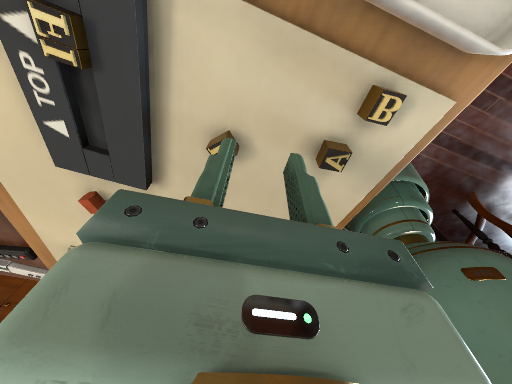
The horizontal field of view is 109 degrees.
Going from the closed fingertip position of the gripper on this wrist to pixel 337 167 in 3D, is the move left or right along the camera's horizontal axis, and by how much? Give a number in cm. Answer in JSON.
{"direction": "right", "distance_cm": 8.9}

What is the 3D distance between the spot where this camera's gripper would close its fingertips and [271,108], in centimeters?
7.6

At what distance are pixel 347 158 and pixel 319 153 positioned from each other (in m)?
0.03

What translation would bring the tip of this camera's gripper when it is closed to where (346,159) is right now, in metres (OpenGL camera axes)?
(0.097, 0.008, -0.055)

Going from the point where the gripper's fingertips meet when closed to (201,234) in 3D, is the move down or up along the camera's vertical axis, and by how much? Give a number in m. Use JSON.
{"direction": "down", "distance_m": 0.042}

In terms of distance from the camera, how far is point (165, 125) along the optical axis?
0.695 feet

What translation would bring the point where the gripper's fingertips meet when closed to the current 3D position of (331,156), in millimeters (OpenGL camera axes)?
(79, 11, -54)

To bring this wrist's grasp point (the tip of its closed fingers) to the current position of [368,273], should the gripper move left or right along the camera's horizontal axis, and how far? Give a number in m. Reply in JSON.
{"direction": "right", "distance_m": 0.032}

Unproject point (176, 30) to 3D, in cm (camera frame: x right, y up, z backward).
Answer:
(-6.8, 13.9, -15.8)

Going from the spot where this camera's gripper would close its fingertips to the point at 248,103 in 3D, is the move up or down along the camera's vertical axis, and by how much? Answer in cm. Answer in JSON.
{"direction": "up", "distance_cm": 6.4}

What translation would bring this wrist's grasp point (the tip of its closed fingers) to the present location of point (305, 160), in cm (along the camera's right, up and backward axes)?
(5.8, 1.1, -8.3)

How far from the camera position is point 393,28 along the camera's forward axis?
0.16m

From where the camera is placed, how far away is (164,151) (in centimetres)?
23.3

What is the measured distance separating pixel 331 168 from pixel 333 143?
0.03 meters

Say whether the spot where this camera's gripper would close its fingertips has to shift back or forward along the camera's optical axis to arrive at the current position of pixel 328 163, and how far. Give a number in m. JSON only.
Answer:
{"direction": "forward", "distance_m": 0.058}

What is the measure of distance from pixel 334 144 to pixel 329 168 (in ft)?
0.09

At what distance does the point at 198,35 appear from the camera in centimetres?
16.0

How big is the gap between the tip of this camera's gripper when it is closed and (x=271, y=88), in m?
0.08

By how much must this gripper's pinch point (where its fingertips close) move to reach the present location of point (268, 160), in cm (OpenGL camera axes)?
(1.2, 1.2, -8.5)

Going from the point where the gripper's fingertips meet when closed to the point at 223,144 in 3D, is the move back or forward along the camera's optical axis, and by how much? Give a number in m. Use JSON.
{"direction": "back", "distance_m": 0.020}
